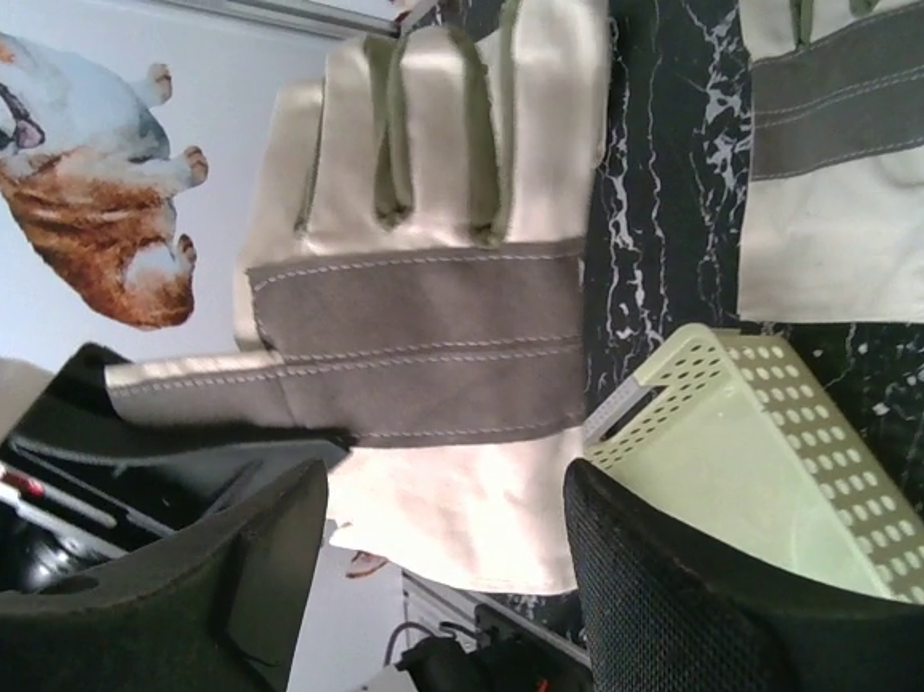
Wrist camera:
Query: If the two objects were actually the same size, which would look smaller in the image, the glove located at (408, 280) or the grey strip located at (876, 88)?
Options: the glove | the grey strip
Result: the grey strip
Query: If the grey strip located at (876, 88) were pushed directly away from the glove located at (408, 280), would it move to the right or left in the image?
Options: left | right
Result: right
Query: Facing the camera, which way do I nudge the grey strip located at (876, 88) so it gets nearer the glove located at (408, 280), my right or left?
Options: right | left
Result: right
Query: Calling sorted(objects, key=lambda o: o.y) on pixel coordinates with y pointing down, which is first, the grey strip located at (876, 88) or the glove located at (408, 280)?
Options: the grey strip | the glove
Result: the grey strip
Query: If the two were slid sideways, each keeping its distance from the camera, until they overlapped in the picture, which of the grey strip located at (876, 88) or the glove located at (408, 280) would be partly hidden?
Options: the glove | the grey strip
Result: the grey strip
